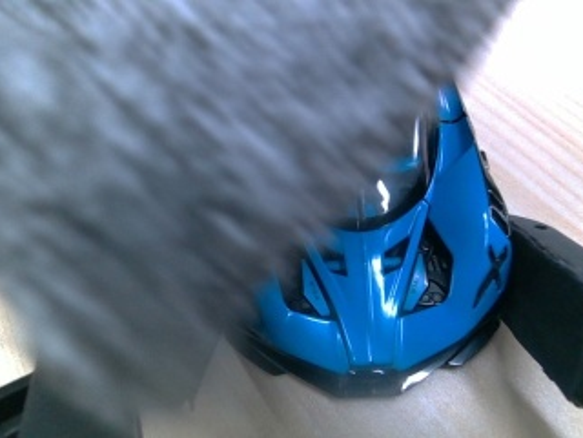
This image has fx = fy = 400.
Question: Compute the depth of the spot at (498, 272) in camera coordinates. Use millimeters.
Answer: 69

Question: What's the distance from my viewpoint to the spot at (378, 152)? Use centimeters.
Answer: 7.7

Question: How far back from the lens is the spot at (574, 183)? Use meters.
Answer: 0.116

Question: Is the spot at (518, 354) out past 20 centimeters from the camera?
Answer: nope

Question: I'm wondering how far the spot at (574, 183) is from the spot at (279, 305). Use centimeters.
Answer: 10.4

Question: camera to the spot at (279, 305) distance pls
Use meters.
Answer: 0.072

